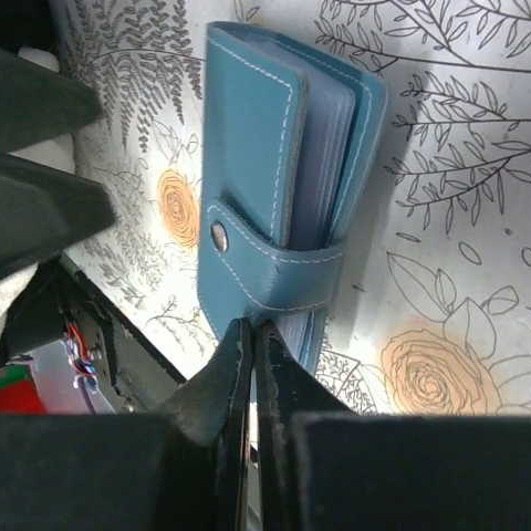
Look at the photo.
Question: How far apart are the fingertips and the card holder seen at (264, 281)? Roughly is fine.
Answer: 3 cm

